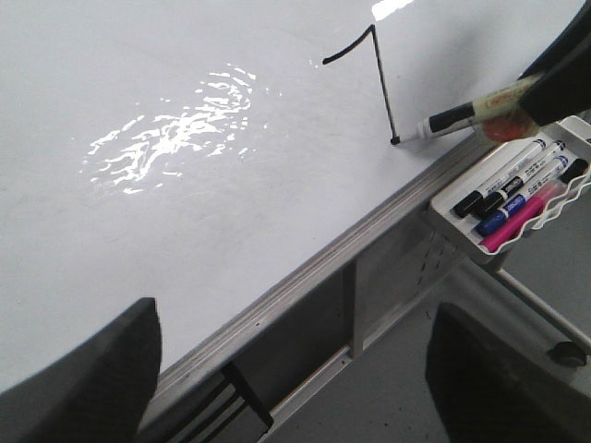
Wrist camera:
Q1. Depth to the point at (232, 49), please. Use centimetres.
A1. Around 25.9 centimetres.

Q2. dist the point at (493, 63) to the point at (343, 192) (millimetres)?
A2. Around 158 millimetres.

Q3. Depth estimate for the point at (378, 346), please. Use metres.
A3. Around 1.080 metres.

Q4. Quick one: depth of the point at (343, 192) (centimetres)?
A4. Around 30.3 centimetres.

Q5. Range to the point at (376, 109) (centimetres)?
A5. Around 30.6 centimetres.

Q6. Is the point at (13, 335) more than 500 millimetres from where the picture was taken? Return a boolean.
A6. False

